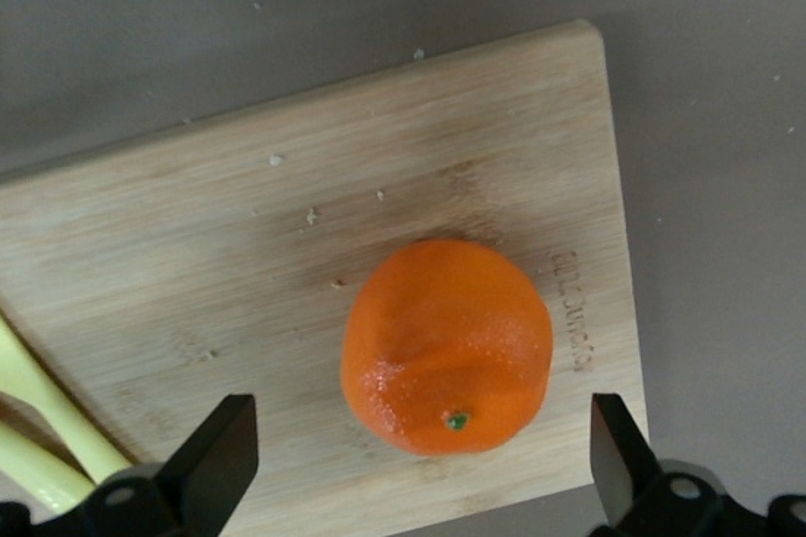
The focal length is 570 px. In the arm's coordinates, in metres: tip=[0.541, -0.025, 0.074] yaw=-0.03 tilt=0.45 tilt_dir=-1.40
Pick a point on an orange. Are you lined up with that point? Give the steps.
Orange: at (448, 347)
Going straight down, the gripper lands at: (423, 380)
Error right in the picture ≈ 0.008 m
Error up in the picture ≈ 0.008 m
Picture right, in the arm's axes = (cos(yaw), sin(yaw)) = (cos(-0.03), sin(-0.03)) = (1.000, -0.030)
Picture up, in the arm's axes = (-sin(yaw), cos(yaw)) = (0.030, 1.000)
Move = error right * picture right + error up * picture up = 0.008 * (1.000, -0.030) + 0.008 * (0.030, 1.000) = (0.008, 0.008) m
Goal = tip + move = (0.541, -0.025) + (0.008, 0.008) = (0.549, -0.017) m
Distance to move = sqrt(0.008^2 + 0.008^2) = 0.011 m
Lined up (within 0.02 m)? 0.011 < 0.02, so yes
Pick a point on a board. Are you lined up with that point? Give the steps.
Board: at (179, 269)
Going straight down, the gripper lands at: (423, 380)
Error right in the picture ≈ -0.088 m
Error up in the picture ≈ 0.008 m
Picture right, in the arm's axes = (cos(yaw), sin(yaw)) = (cos(-0.03), sin(-0.03)) = (1.000, -0.030)
Picture up, in the arm's axes = (-sin(yaw), cos(yaw)) = (0.030, 1.000)
Move = error right * picture right + error up * picture up = -0.088 * (1.000, -0.030) + 0.008 * (0.030, 1.000) = (-0.088, 0.011) m
Goal = tip + move = (0.541, -0.025) + (-0.088, 0.011) = (0.453, -0.014) m
Distance to move = sqrt((-0.088)^2 + 0.011^2) = 0.089 m
Lined up (within 0.02 m)? 0.089 >= 0.02, so no
